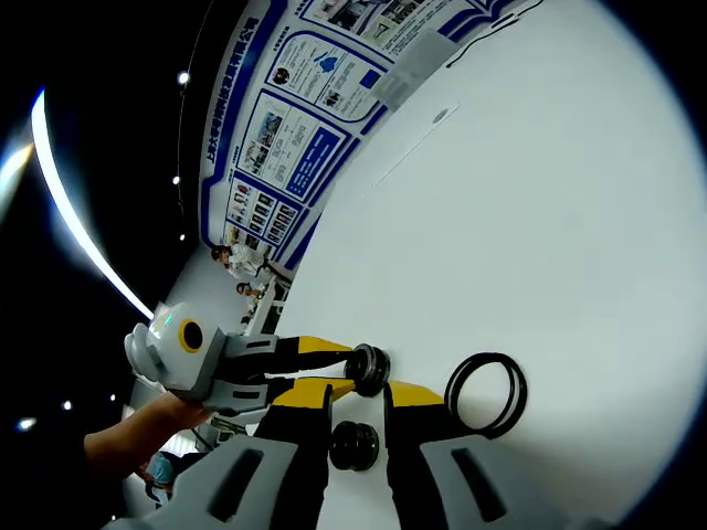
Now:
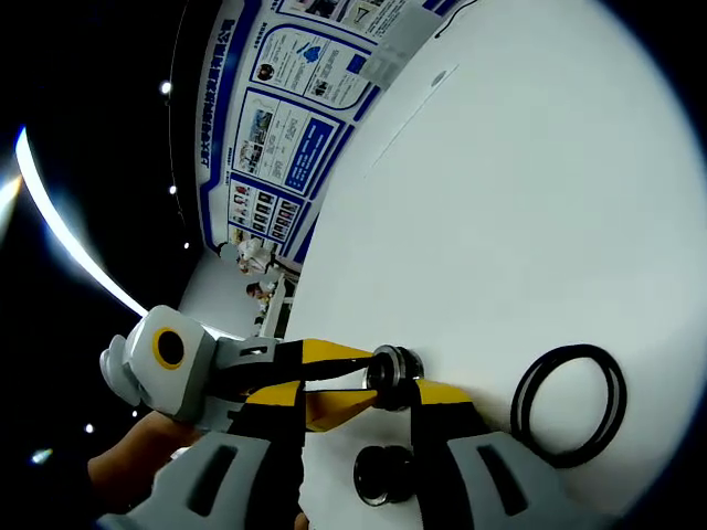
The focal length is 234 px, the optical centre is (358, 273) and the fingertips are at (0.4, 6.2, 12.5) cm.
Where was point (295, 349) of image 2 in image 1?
[293, 343]
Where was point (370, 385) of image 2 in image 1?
[348, 374]
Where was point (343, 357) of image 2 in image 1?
[329, 349]
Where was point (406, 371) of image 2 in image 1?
[376, 364]
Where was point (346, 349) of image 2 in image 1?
[332, 344]
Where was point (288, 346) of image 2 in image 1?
[288, 341]
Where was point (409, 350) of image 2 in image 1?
[381, 350]
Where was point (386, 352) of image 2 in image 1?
[363, 349]
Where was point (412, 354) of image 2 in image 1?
[383, 353]
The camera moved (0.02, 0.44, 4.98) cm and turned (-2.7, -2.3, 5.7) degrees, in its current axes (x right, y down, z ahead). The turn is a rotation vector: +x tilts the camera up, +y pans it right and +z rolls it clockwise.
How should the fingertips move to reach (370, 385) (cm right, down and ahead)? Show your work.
In image 1: (348, 374)
Lens distortion: small
With the camera's turn undone = (348, 374) rotated by (2.7, 2.3, -5.7) degrees = (367, 361)
Shift in y = 361 - 385 = -24 px
Pixels from centre = 361 - 273 = 88 px
Depth = (focal length * move down - pixels from centre * move ahead) / shift = (234 * 0.44 - 88 * 4.98) / (-24) = (102.96 - 438.24) / (-24) = -335.28 / (-24) = 14.0 cm
Right of the camera ~ 0.8 cm
Down from the camera ~ 7.3 cm
Offset = (right, down, depth) - fingertips = (0.8, 7.3, 14.0) - (0.4, 6.2, 12.5) = (0.4, 1.1, 1.5) cm
Between the fingers? maybe
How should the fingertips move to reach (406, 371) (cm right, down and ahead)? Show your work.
In image 1: (376, 364)
Lens distortion: small
With the camera's turn undone = (376, 364) rotated by (2.7, 2.3, -5.7) degrees = (393, 349)
Shift in y = 349 - 371 = -22 px
Pixels from centre = 349 - 273 = 76 px
Depth = (focal length * move down - pixels from centre * move ahead) / shift = (234 * 0.44 - 76 * 4.98) / (-22) = (102.96 - 378.48) / (-22) = -275.52 / (-22) = 12.5 cm
Right of the camera ~ 2.8 cm
Down from the camera ~ 5.7 cm
Offset = (right, down, depth) - fingertips = (2.8, 5.7, 12.5) - (0.4, 6.2, 12.5) = (2.4, -0.5, 0.0) cm
Between the fingers? maybe
